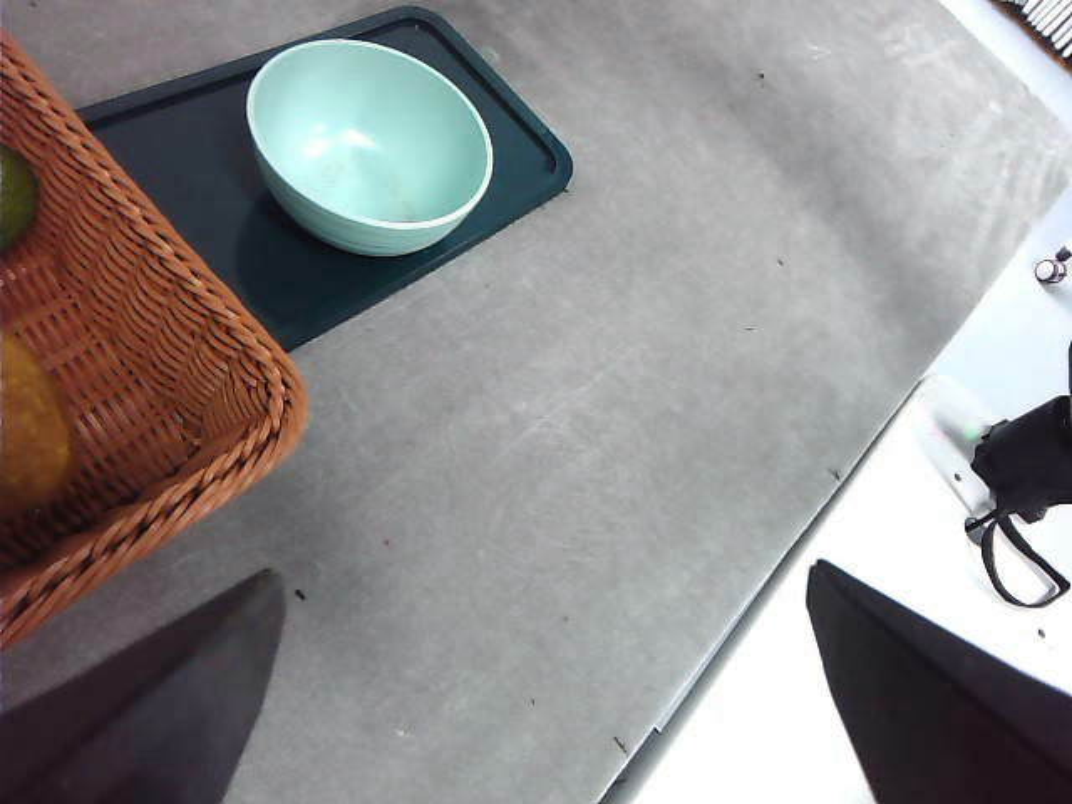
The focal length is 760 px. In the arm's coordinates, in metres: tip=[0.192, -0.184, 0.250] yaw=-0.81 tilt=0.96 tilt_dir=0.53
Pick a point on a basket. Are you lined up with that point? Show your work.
Basket: at (136, 386)
Where the gripper would land, going straight down: (375, 765)
Error right in the image ≈ -0.124 m
Error up in the image ≈ 0.144 m
Image right, in the arm's axes = (cos(yaw), sin(yaw)) = (cos(-0.81), sin(-0.81)) = (0.689, -0.724)
Image up, in the arm's axes = (-sin(yaw), cos(yaw)) = (0.724, 0.689)
Move = error right × image right + error up × image up = -0.124 × (0.689, -0.724) + 0.144 × (0.724, 0.689) = (0.019, 0.189) m
Goal = tip + move = (0.192, -0.184) + (0.019, 0.189) = (0.211, 0.005) m
Distance to move = √(0.019² + 0.189²) = 0.190 m
Lined up (within 0.02 m)? 0.190 ≥ 0.02, so no
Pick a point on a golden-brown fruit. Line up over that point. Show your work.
Golden-brown fruit: at (25, 443)
Where the gripper would land, going straight down: (375, 765)
Error right in the image ≈ -0.140 m
Error up in the image ≈ 0.091 m
Image right, in the arm's axes = (cos(yaw), sin(yaw)) = (cos(-0.81), sin(-0.81)) = (0.689, -0.724)
Image up, in the arm's axes = (-sin(yaw), cos(yaw)) = (0.724, 0.689)
Move = error right × image right + error up × image up = -0.140 × (0.689, -0.724) + 0.091 × (0.724, 0.689) = (-0.031, 0.164) m
Goal = tip + move = (0.192, -0.184) + (-0.031, 0.164) = (0.161, -0.020) m
Distance to move = √((-0.031)² + 0.164²) = 0.167 m
Lined up before moving (within 0.02 m)? 0.167 ≥ 0.02, so no
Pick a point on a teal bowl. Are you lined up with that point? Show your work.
Teal bowl: at (371, 141)
Where the gripper would land, going straight down: (375, 765)
Error right in the image ≈ -0.045 m
Error up in the image ≈ 0.318 m
Image right, in the arm's axes = (cos(yaw), sin(yaw)) = (cos(-0.81), sin(-0.81)) = (0.689, -0.724)
Image up, in the arm's axes = (-sin(yaw), cos(yaw)) = (0.724, 0.689)
Move = error right × image right + error up × image up = -0.045 × (0.689, -0.724) + 0.318 × (0.724, 0.689) = (0.199, 0.252) m
Goal = tip + move = (0.192, -0.184) + (0.199, 0.252) = (0.391, 0.068) m
Distance to move = √(0.199² + 0.252²) = 0.321 m
Lined up (within 0.02 m)? 0.321 ≥ 0.02, so no
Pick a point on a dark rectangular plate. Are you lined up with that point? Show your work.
Dark rectangular plate: at (505, 168)
Where the gripper would land, going straight down: (375, 765)
Error right in the image ≈ 0.038 m
Error up in the image ≈ 0.343 m
Image right, in the arm's axes = (cos(yaw), sin(yaw)) = (cos(-0.81), sin(-0.81)) = (0.689, -0.724)
Image up, in the arm's axes = (-sin(yaw), cos(yaw)) = (0.724, 0.689)
Move = error right × image right + error up × image up = 0.038 × (0.689, -0.724) + 0.343 × (0.724, 0.689) = (0.275, 0.209) m
Goal = tip + move = (0.192, -0.184) + (0.275, 0.209) = (0.467, 0.025) m
Distance to move = √(0.275² + 0.209²) = 0.345 m
Lined up (within 0.02 m)? 0.345 ≥ 0.02, so no
